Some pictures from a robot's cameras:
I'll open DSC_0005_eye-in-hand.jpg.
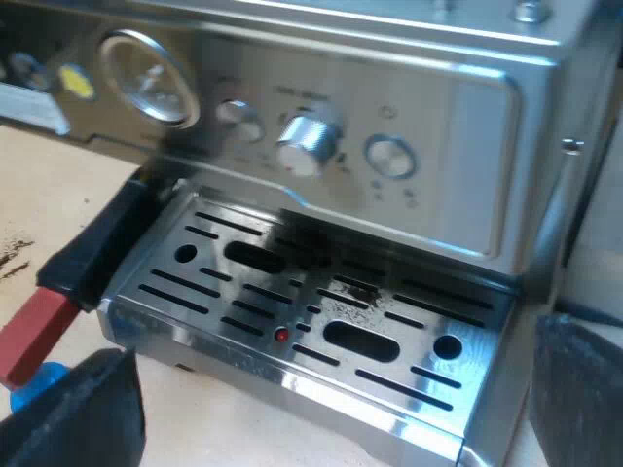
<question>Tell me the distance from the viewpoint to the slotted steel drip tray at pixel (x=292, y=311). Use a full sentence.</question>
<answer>Measured from the camera, the slotted steel drip tray at pixel (x=292, y=311) is 43.5 cm away.</answer>
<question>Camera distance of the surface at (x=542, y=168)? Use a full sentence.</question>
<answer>Looking through the camera, the surface at (x=542, y=168) is about 19.1 cm away.</answer>
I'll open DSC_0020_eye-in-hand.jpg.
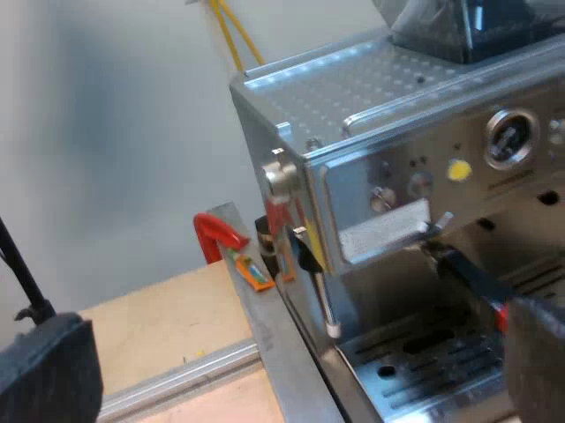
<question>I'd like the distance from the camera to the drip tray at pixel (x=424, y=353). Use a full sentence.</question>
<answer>The camera sees the drip tray at pixel (x=424, y=353) at a depth of 53.4 cm.</answer>
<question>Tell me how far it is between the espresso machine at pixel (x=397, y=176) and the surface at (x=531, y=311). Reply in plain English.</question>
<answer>Straight-line distance, the espresso machine at pixel (x=397, y=176) to the surface at (x=531, y=311): 26.5 cm.</answer>
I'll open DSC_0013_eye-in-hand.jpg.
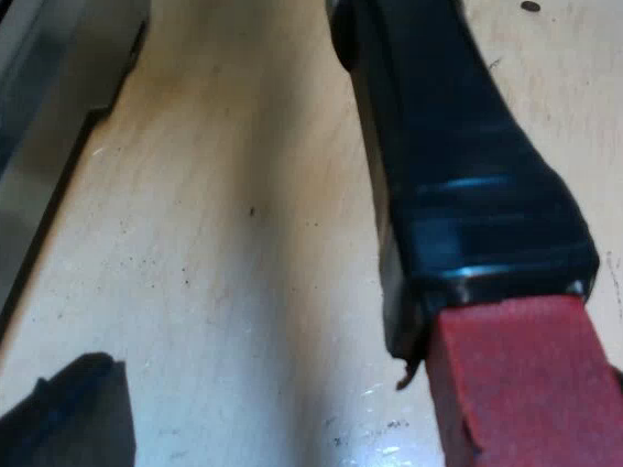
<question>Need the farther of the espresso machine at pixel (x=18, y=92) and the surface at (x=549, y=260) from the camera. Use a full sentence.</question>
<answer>Of the espresso machine at pixel (x=18, y=92) and the surface at (x=549, y=260), the one sitting further away is the espresso machine at pixel (x=18, y=92).</answer>
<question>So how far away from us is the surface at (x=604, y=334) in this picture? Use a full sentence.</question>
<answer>From the lens, the surface at (x=604, y=334) is about 26.3 cm away.</answer>
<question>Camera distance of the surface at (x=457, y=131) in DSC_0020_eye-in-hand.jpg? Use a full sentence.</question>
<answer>Along the camera's viewing axis, the surface at (x=457, y=131) in DSC_0020_eye-in-hand.jpg is 36.5 cm out.</answer>
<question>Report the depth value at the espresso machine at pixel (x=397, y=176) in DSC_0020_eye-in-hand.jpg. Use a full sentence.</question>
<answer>Relative to the camera, the espresso machine at pixel (x=397, y=176) in DSC_0020_eye-in-hand.jpg sits at a depth of 36.7 cm.</answer>
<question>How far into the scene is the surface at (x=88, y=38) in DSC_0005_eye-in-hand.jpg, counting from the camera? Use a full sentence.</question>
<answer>Seen from the camera, the surface at (x=88, y=38) in DSC_0005_eye-in-hand.jpg lies at a depth of 23.8 cm.</answer>
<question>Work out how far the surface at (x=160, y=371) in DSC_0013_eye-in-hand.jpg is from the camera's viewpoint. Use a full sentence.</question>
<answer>The camera is separated from the surface at (x=160, y=371) in DSC_0013_eye-in-hand.jpg by 25.4 cm.</answer>
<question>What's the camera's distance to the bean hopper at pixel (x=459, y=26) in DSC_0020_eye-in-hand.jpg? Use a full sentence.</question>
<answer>The camera sees the bean hopper at pixel (x=459, y=26) in DSC_0020_eye-in-hand.jpg at a depth of 41.7 cm.</answer>
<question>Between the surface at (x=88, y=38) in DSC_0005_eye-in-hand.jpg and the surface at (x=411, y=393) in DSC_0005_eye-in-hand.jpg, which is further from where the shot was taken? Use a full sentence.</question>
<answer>Ranking the surface at (x=411, y=393) in DSC_0005_eye-in-hand.jpg and the surface at (x=88, y=38) in DSC_0005_eye-in-hand.jpg by depth, the farther comes out as the surface at (x=411, y=393) in DSC_0005_eye-in-hand.jpg.</answer>
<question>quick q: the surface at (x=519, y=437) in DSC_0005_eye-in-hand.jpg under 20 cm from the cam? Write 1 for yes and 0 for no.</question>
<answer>0</answer>
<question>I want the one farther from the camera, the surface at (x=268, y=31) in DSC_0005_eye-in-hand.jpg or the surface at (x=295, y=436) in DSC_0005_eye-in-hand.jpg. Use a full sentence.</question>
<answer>Of the surface at (x=268, y=31) in DSC_0005_eye-in-hand.jpg and the surface at (x=295, y=436) in DSC_0005_eye-in-hand.jpg, the camera is farther from the surface at (x=295, y=436) in DSC_0005_eye-in-hand.jpg.</answer>
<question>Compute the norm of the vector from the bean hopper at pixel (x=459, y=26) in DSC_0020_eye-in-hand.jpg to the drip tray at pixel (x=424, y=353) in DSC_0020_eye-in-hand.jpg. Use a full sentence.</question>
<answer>Measured point to point, the bean hopper at pixel (x=459, y=26) in DSC_0020_eye-in-hand.jpg and the drip tray at pixel (x=424, y=353) in DSC_0020_eye-in-hand.jpg are 30.5 cm apart.</answer>
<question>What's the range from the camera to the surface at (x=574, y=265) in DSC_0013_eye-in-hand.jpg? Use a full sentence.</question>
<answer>The camera's distance to the surface at (x=574, y=265) in DSC_0013_eye-in-hand.jpg comes out to 8.2 cm.</answer>
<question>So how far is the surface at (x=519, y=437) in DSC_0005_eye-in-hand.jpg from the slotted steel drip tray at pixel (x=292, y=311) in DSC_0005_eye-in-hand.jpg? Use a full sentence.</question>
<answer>Between the surface at (x=519, y=437) in DSC_0005_eye-in-hand.jpg and the slotted steel drip tray at pixel (x=292, y=311) in DSC_0005_eye-in-hand.jpg, the distance is 17.8 cm.</answer>
